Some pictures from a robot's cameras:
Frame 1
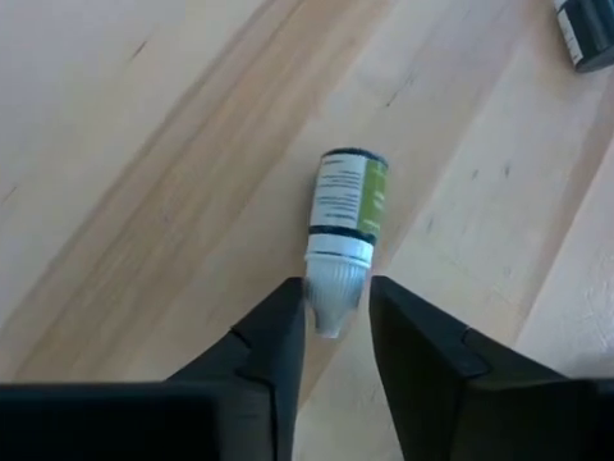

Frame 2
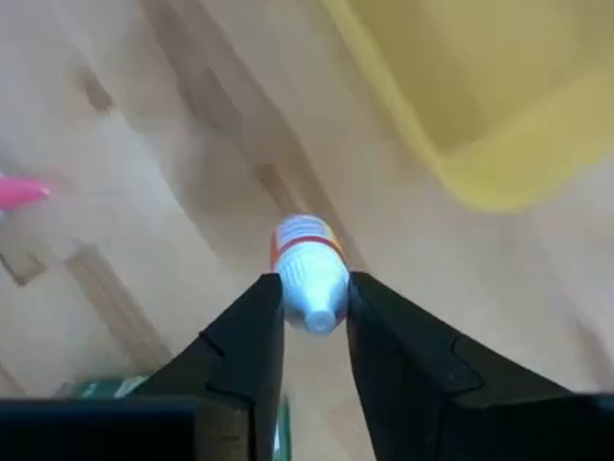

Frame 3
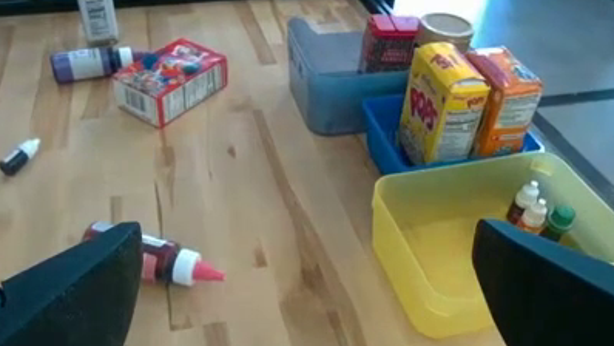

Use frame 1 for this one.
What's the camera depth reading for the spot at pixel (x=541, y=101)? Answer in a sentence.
The scene depth at the spot at pixel (x=541, y=101) is 14.3 cm.
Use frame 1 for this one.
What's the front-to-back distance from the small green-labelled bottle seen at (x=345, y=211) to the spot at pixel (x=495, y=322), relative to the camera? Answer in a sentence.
From the camera, the spot at pixel (x=495, y=322) is more distant than the small green-labelled bottle seen at (x=345, y=211) by 2.0 cm.
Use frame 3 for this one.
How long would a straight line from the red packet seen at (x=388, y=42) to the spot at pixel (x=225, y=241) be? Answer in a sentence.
The 3D distance between the red packet seen at (x=388, y=42) and the spot at pixel (x=225, y=241) comes to 30.8 cm.
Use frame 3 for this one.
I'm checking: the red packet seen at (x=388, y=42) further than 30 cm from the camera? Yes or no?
Yes.
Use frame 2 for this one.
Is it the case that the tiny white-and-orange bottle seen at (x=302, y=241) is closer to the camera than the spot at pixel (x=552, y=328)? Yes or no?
Yes.
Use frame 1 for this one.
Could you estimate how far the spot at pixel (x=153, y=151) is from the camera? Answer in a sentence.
Seen from the camera, the spot at pixel (x=153, y=151) lies at a depth of 11.4 cm.
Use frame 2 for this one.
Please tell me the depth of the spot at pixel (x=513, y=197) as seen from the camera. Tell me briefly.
The spot at pixel (x=513, y=197) sits 22.0 cm from the camera.
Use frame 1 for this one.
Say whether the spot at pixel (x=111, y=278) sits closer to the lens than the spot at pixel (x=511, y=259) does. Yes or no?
Yes.
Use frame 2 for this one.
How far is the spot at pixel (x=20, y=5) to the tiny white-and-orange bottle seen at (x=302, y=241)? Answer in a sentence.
The spot at pixel (x=20, y=5) and the tiny white-and-orange bottle seen at (x=302, y=241) sit about 17.4 cm from each other.
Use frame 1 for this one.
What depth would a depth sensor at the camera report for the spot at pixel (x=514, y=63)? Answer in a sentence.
The distance between the lens and the spot at pixel (x=514, y=63) is 14.4 cm.
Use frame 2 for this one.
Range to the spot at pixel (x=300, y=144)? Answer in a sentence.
The spot at pixel (x=300, y=144) is at a depth of 21.3 cm.
